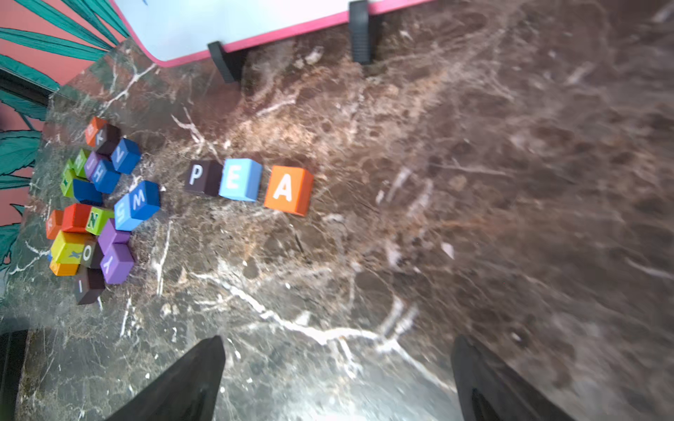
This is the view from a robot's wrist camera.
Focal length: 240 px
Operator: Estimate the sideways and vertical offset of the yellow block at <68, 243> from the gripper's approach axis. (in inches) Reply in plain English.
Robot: To center the yellow block at <68, 243> on the tool axis, the gripper moves 12.9in left and 2.7in down.
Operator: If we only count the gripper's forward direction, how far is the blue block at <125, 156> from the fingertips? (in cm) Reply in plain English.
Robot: In the pointing direction, the distance still to close between the jaws and the blue block at <125, 156> is 22.2cm.
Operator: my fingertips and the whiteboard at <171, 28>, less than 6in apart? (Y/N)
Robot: N
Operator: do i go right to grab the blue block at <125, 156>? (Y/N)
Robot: N
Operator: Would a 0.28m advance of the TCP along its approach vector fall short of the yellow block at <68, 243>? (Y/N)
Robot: N
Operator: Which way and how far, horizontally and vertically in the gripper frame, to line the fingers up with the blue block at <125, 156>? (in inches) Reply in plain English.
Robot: The alignment correction needed for the blue block at <125, 156> in gripper coordinates is 10.1in left and 0.8in up.
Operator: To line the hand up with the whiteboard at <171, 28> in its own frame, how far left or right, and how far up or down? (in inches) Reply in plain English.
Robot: To line the gripper up with the whiteboard at <171, 28> in its own frame, it should move 6.1in left and 5.4in up.
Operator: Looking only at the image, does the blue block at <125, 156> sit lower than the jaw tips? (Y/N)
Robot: N.
